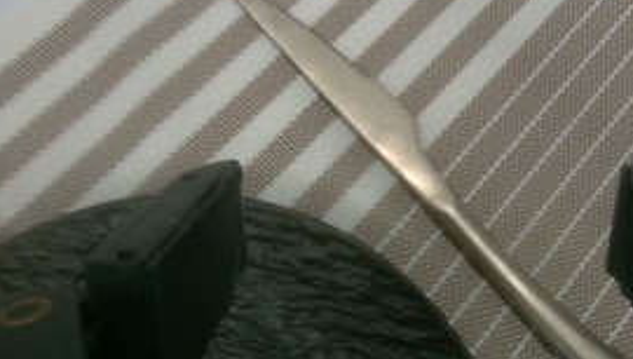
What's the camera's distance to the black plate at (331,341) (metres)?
0.172 m

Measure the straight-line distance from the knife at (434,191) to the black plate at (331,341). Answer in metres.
0.066 m

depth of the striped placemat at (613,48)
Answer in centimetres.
20.4 cm

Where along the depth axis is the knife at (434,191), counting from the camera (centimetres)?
19.2 cm

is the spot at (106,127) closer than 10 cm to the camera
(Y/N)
N

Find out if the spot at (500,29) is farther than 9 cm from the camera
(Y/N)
Y

